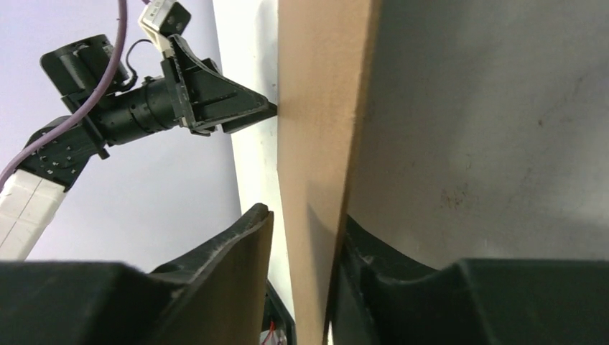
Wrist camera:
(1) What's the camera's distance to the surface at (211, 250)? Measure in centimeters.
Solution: about 8.8 cm
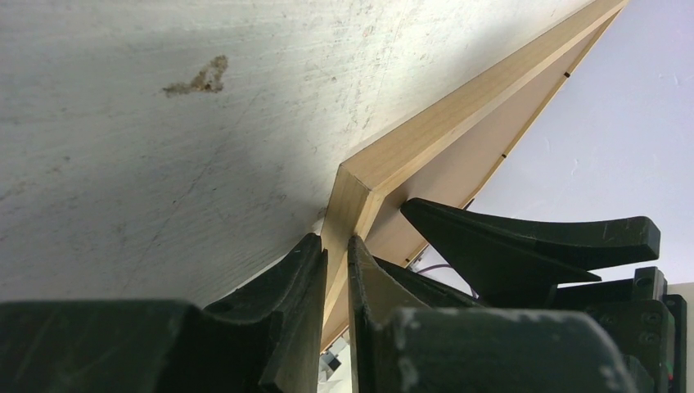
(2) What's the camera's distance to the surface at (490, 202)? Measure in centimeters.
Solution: about 79.8 cm
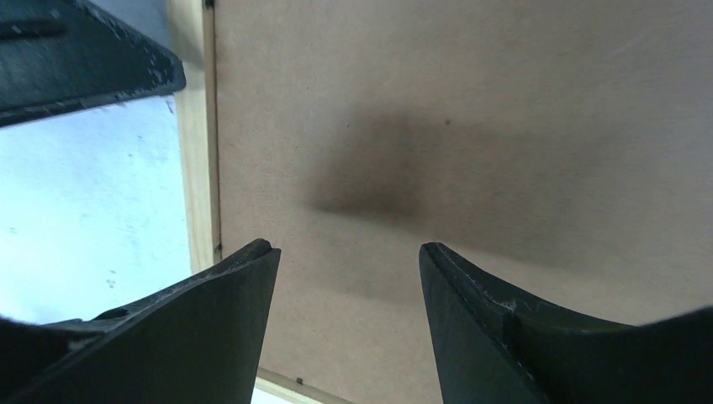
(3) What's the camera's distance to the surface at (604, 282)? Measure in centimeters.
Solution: about 15.5 cm
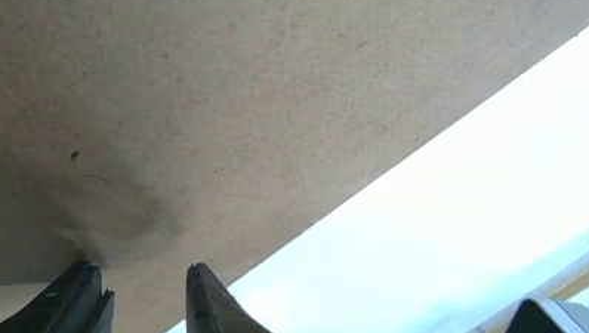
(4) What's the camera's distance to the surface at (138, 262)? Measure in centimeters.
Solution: about 15.7 cm
